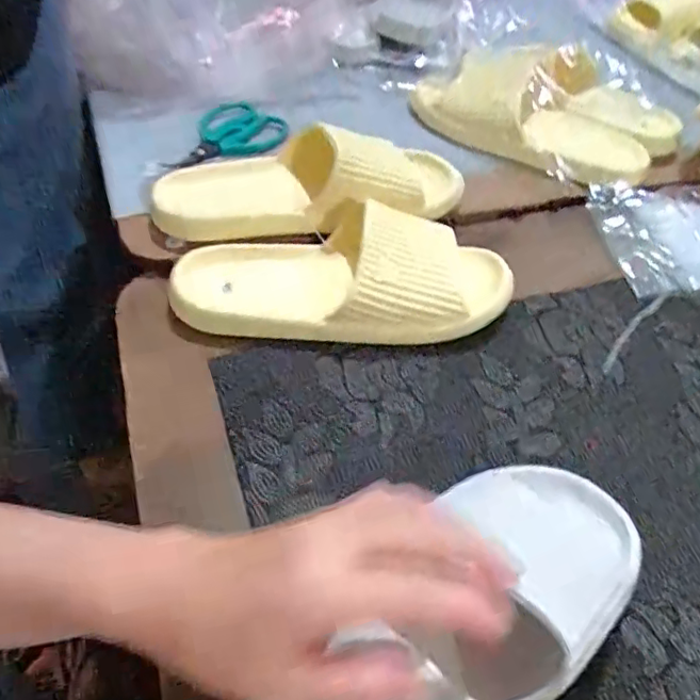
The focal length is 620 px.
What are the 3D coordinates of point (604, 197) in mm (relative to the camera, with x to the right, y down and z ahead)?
(246, -147, 599)

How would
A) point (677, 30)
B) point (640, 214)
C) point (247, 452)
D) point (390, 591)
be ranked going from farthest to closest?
point (677, 30), point (640, 214), point (247, 452), point (390, 591)

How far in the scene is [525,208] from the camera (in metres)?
0.595

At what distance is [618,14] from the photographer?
885 millimetres

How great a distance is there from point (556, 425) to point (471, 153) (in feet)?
1.257

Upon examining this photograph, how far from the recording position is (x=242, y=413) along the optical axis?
419 millimetres

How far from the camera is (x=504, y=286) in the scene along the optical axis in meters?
0.485

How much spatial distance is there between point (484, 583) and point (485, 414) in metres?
0.210

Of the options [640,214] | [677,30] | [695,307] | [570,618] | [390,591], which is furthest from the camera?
[677,30]

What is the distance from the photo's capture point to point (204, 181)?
562 mm

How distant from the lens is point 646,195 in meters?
0.608

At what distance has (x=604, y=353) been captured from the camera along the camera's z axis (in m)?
0.486

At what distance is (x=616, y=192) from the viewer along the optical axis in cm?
60.0

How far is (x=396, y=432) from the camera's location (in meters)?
0.423

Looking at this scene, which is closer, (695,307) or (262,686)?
(262,686)

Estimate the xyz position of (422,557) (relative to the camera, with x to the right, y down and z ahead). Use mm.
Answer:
(28, 80, 236)

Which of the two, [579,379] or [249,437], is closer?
[249,437]

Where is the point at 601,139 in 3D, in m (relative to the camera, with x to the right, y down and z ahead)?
(0.268, -0.225, 0.664)

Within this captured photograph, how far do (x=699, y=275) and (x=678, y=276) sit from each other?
21 millimetres

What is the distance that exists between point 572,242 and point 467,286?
163mm

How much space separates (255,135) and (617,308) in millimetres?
391

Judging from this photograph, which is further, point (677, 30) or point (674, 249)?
point (677, 30)

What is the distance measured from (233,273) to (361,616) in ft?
1.074
